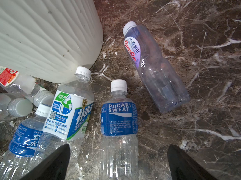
Fingertips to the Pocari bottle near (119, 118): how far? A rough figure will do.

The fingertips are 6 cm from the Pocari bottle near (119, 118).

How far apart are the fingertips and the green bottle near (69, 112)? A rough figure will do.

Around 11 cm to the green bottle near (69, 112).

find the forward offset of the purple bottle near (154, 67) from the fingertips along the tool axis
A rough figure will do.

About 11 cm.

Robot, is the red bottle near (1, 73) under 20 cm from your finger tips? Reply YES or NO.

NO

How far sideways must you move the gripper to be aligned with the purple bottle near (154, 67)? A rough figure will do.

Roughly 6 cm right for the purple bottle near (154, 67).

Please tell me if, in the camera image, the end effector must shift up or down to be aimed at the purple bottle near (154, 67).

Up.

